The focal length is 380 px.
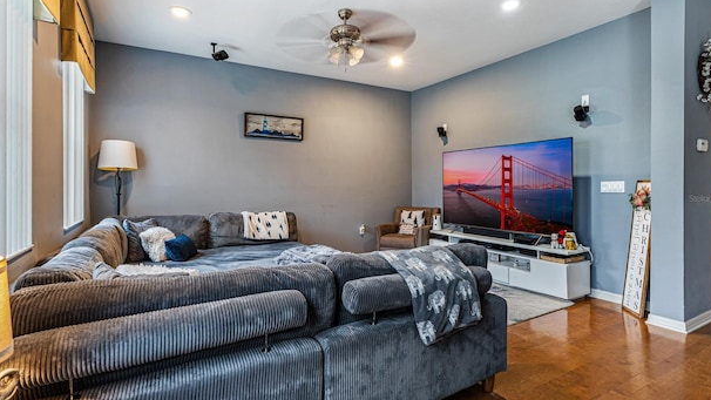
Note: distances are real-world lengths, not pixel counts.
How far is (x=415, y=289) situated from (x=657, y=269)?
2542mm

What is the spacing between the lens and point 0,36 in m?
1.61

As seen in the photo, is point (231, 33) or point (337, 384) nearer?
point (337, 384)

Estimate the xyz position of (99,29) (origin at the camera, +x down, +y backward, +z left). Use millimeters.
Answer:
(-1665, -3650, 2508)

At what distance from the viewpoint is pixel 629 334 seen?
2.85m

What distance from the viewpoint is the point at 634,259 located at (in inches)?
133

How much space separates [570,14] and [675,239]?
2.09 metres

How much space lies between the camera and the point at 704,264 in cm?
307

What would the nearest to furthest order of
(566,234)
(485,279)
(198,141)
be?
(485,279)
(566,234)
(198,141)

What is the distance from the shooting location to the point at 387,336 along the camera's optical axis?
1586 millimetres

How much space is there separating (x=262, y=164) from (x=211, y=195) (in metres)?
0.73

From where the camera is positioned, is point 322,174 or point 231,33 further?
point 322,174

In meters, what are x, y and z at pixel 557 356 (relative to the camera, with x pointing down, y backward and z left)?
(1.03, -2.50, -1.33)

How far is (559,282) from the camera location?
365cm

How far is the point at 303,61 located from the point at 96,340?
161 inches

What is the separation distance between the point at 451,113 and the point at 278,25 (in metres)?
2.78

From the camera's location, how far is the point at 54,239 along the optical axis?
2393mm

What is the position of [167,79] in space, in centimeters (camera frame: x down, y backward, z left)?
(-138, -426, 215)

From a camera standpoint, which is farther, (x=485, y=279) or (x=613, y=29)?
(x=613, y=29)

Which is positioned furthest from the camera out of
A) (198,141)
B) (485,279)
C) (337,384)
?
(198,141)

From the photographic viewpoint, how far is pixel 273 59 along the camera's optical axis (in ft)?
14.7

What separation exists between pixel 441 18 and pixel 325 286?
2887 millimetres

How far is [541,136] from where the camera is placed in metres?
4.22
